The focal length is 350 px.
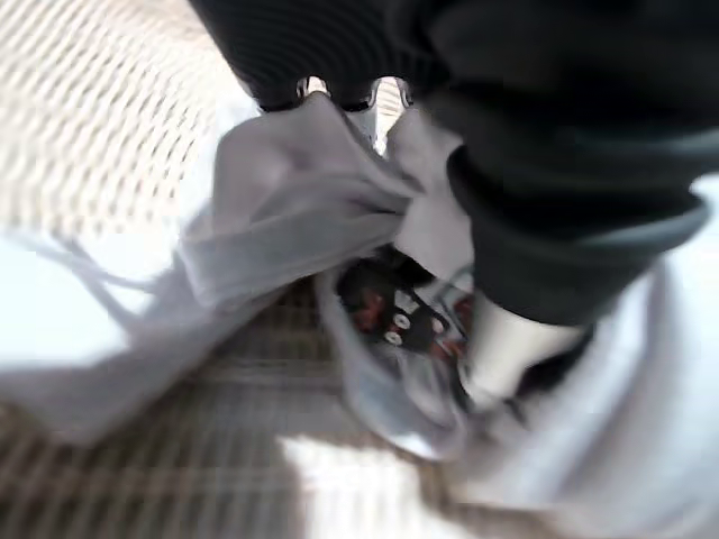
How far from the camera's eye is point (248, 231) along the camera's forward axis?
11.3 cm

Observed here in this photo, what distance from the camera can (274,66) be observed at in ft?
0.254

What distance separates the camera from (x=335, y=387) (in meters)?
0.137

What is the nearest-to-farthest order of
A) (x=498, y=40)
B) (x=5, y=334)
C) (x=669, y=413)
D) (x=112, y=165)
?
(x=498, y=40) → (x=669, y=413) → (x=5, y=334) → (x=112, y=165)

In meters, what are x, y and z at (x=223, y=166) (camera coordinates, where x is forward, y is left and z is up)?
(0.108, 0.044, 0.038)

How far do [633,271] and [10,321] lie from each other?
0.169 meters

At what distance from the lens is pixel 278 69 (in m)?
0.078

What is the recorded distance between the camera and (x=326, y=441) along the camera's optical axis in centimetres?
12.4

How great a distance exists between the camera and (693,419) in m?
0.081

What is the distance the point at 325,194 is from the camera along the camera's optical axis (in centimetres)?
10.9

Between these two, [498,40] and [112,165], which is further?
[112,165]

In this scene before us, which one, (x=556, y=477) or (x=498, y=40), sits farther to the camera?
(x=556, y=477)

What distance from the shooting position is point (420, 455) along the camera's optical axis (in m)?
0.126

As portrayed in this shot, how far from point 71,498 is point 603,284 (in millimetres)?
138

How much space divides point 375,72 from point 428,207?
3.8 cm

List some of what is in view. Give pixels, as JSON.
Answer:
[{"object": "cloth", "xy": [282, 191]}]

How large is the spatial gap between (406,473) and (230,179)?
11.5 centimetres

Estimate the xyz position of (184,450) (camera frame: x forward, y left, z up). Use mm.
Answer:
(110, 57, -50)
